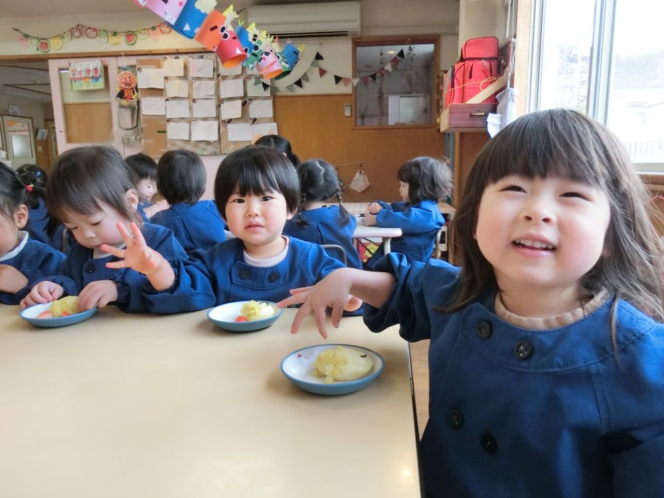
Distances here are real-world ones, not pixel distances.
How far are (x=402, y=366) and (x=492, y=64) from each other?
10.1ft

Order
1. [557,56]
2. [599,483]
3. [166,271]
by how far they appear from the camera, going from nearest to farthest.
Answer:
[599,483]
[166,271]
[557,56]

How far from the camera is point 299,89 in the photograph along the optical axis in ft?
16.9

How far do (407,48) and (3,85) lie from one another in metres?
7.39

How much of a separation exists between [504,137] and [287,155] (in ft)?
7.17

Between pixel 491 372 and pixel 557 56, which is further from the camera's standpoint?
pixel 557 56

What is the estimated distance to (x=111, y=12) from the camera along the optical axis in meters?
5.13

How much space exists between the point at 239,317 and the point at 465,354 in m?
0.52

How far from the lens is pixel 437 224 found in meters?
2.98

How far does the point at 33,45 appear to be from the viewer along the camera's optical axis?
207 inches

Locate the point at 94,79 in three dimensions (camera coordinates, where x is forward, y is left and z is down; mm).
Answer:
(5273, 2663, -1903)

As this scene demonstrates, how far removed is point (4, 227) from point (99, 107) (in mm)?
4567

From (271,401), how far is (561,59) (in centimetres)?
291

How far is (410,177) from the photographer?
311 centimetres

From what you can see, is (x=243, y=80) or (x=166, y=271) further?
(x=243, y=80)

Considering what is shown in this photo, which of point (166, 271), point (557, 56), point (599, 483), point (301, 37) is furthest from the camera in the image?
point (301, 37)

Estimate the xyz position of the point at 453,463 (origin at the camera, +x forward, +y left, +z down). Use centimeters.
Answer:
(75, -19, 34)

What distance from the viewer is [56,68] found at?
5.32 metres

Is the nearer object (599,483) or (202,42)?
(599,483)

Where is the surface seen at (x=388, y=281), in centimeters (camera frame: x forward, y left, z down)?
(95, -11, 7)

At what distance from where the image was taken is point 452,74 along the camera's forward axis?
3.60 m

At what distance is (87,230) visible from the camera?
1.26 m

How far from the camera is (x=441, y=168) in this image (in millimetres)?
3156
